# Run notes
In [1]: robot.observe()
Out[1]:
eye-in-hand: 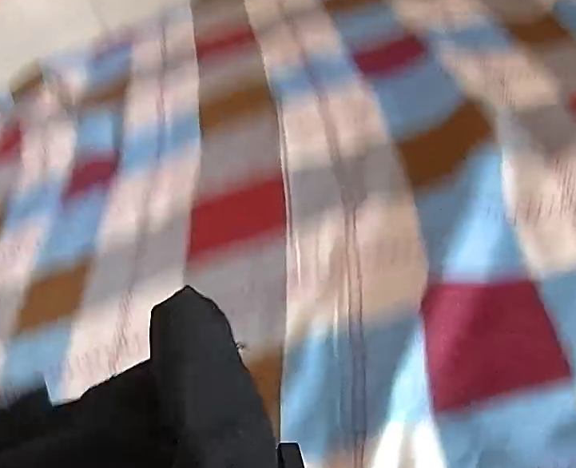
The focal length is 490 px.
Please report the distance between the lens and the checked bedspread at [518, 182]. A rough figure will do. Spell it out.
Two hundred seventy-six millimetres.
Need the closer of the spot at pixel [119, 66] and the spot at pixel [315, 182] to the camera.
The spot at pixel [315, 182].
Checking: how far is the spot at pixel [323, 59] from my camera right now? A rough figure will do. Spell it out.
Four hundred fifty-five millimetres.
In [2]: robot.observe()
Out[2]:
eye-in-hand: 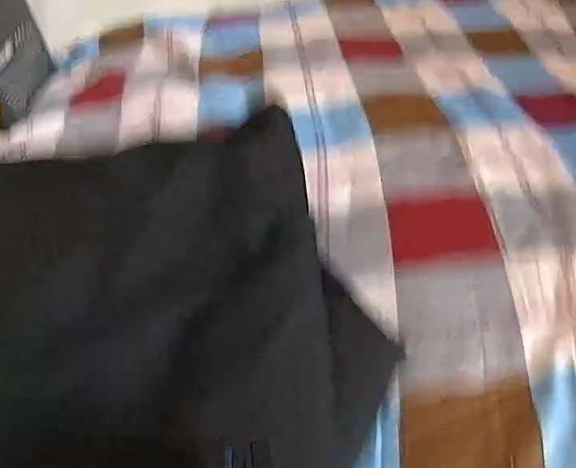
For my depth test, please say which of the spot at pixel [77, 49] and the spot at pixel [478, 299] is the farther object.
The spot at pixel [77, 49].
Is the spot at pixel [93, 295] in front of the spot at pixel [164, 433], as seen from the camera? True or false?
False.
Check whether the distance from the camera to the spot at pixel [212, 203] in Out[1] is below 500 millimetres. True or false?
True.
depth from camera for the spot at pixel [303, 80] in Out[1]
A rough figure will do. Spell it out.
Four hundred forty millimetres.
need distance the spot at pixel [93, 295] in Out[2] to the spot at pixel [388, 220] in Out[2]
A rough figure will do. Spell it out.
Two hundred three millimetres.
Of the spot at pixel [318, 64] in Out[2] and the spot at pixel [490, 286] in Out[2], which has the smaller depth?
The spot at pixel [490, 286] in Out[2].
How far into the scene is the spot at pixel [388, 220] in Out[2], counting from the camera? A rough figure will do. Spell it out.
Three hundred seventeen millimetres.
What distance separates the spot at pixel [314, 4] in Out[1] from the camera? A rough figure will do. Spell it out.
Five hundred forty-one millimetres.
